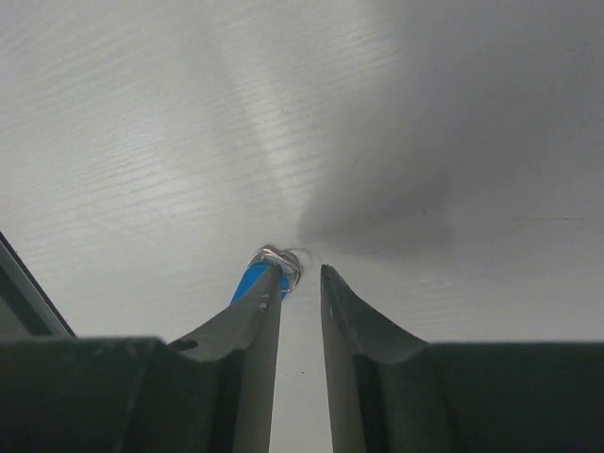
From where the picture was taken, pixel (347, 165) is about 0.143 m away.
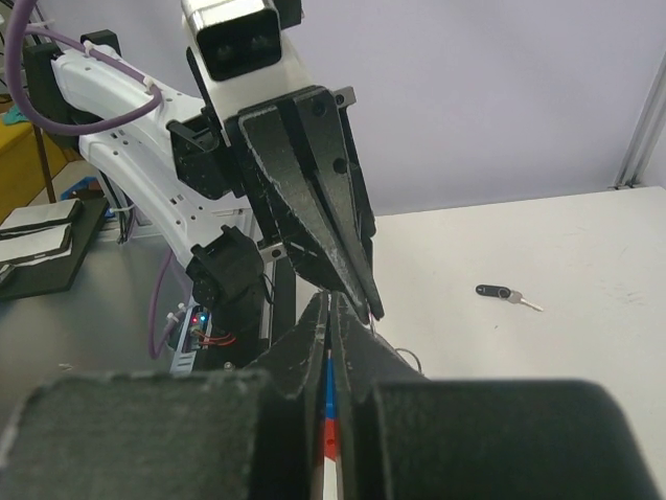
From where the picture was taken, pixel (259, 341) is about 0.549 m away.
